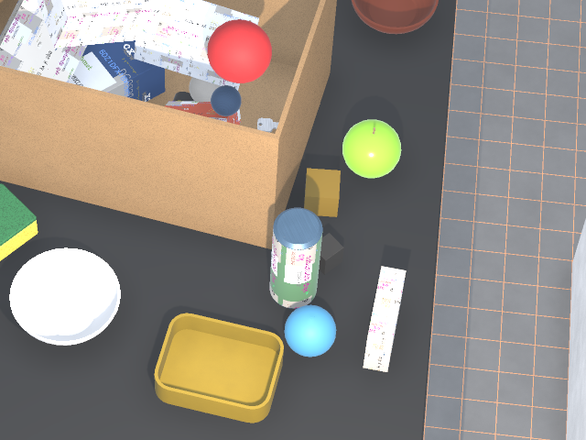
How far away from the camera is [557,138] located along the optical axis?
3271 millimetres

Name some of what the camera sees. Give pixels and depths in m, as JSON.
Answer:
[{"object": "box", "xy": [184, 37], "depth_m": 2.286}, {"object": "tray", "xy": [219, 368], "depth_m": 2.234}]

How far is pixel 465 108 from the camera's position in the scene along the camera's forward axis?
129.74 inches

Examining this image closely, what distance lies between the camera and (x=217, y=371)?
2.231m

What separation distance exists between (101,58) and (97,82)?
3.4 cm

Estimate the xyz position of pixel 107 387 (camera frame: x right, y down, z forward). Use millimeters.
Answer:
(-201, 182, 2219)

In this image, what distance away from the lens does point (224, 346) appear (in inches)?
88.53

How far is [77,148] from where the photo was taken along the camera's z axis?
2.256 m

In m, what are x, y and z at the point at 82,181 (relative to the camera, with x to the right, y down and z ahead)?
(-0.238, -0.043, 2.310)

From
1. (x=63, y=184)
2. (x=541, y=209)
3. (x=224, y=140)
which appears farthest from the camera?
(x=541, y=209)

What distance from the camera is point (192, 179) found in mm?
2244

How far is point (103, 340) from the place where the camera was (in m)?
2.250

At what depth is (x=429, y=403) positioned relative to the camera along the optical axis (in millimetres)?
3007

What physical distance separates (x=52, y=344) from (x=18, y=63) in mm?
322

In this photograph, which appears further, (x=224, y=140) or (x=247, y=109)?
(x=247, y=109)

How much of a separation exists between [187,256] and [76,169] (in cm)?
15.9

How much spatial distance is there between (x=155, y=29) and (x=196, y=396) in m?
0.417
